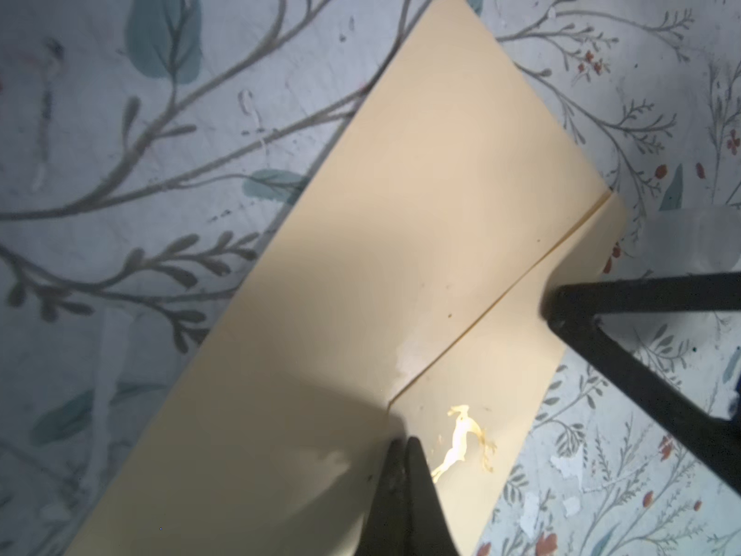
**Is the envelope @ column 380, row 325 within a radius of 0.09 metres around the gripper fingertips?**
Yep.

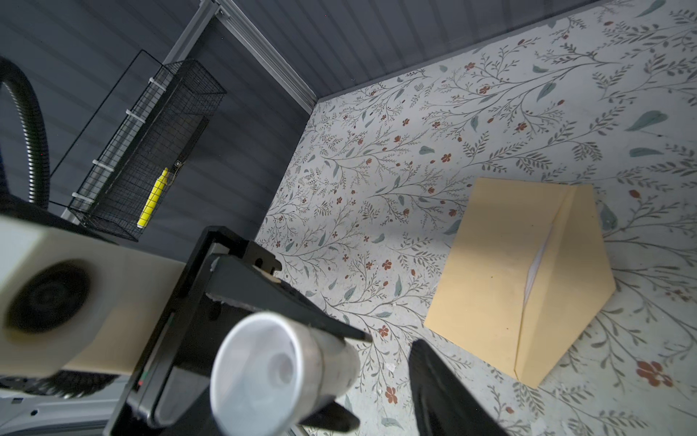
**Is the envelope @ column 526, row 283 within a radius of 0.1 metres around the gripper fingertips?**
Nope.

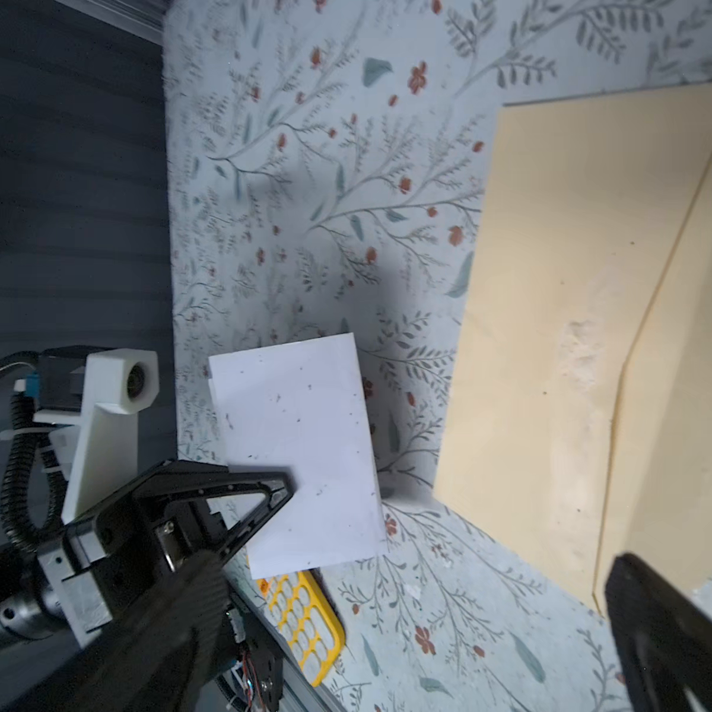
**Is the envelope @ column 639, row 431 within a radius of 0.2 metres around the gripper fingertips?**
Yep.

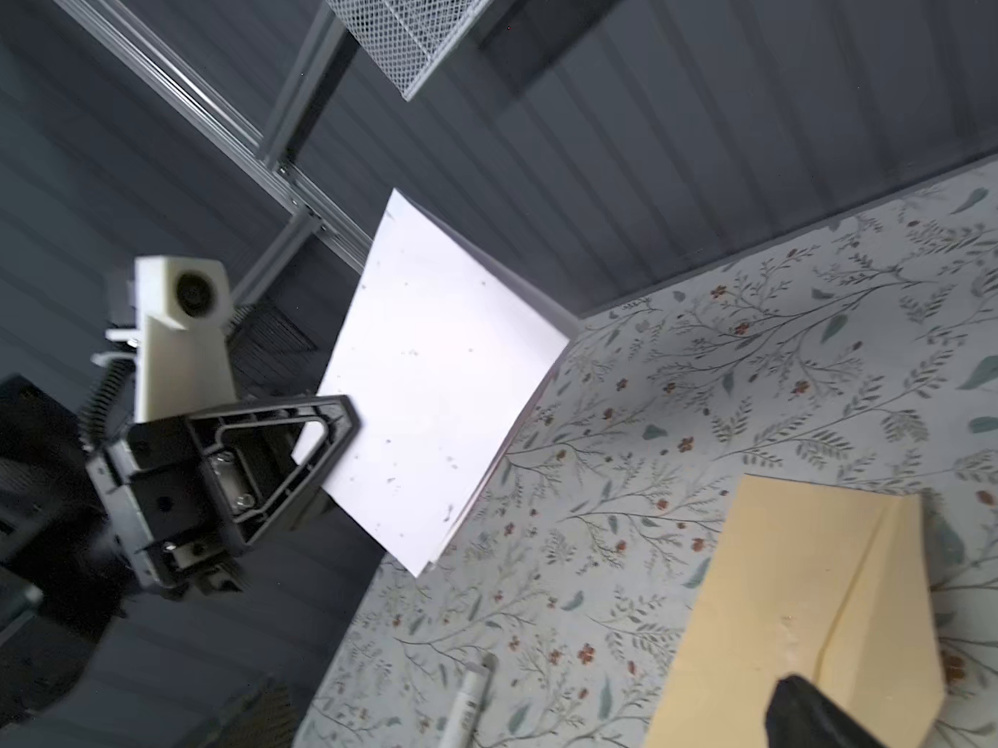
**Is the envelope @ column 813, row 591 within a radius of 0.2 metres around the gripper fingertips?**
Nope.

